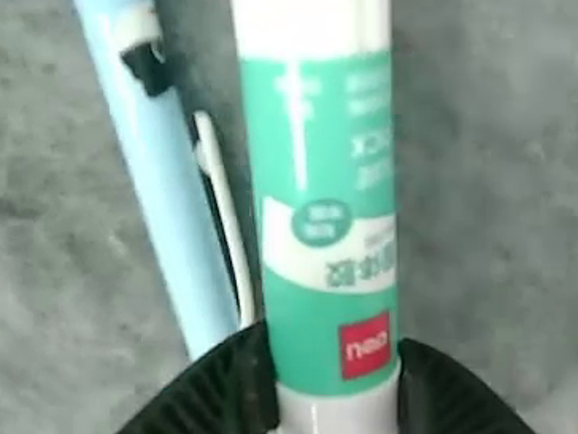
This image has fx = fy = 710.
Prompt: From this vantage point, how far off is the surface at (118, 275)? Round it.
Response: 0.14 metres

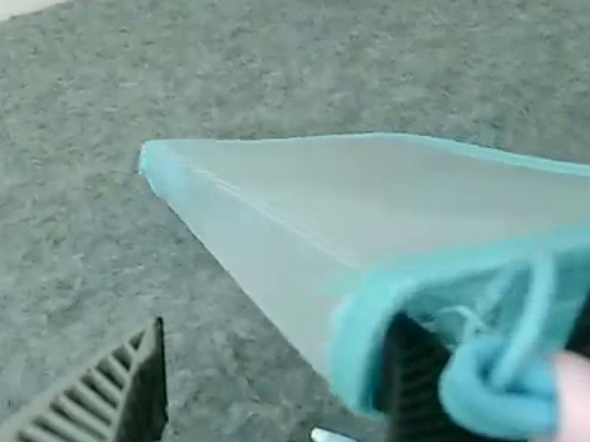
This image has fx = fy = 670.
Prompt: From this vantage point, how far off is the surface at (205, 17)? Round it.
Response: 0.35 metres

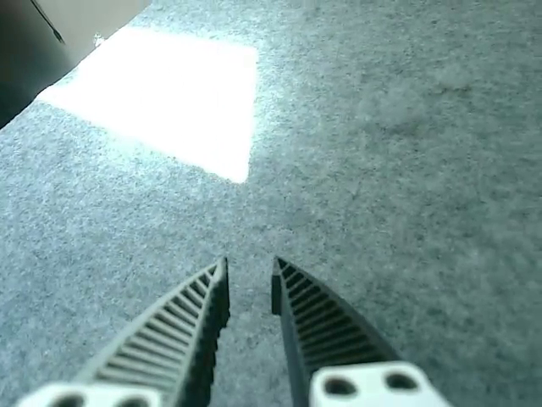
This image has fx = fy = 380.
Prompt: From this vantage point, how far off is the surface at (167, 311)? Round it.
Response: 0.10 metres

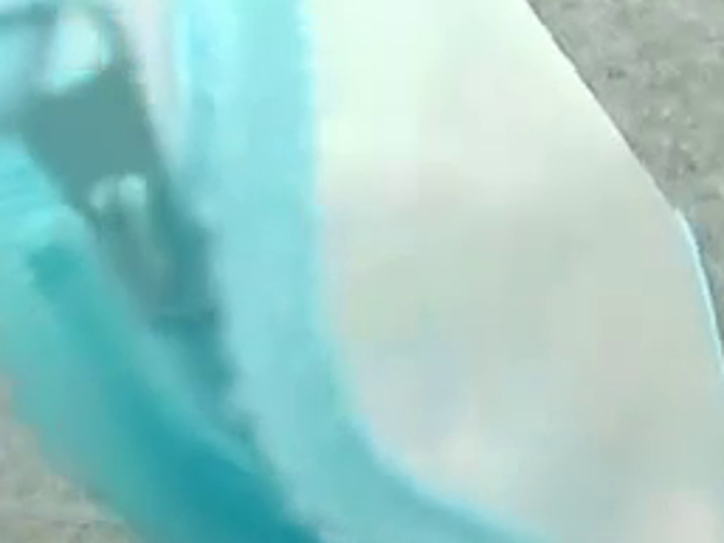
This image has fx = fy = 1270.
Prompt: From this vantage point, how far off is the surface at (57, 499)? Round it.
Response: 0.26 metres

